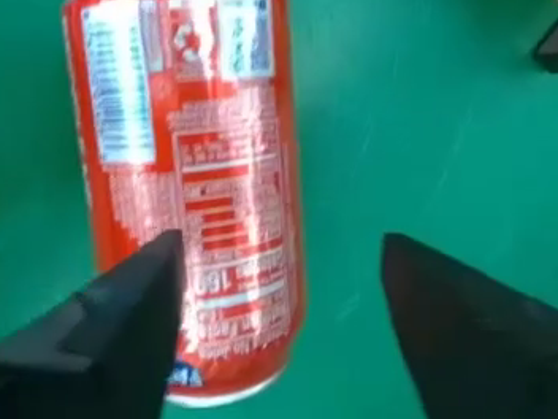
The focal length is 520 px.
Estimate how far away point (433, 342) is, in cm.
8.2
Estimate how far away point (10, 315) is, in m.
0.182
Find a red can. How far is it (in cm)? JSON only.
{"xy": [186, 175], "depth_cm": 11.7}
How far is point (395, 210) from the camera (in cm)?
20.1
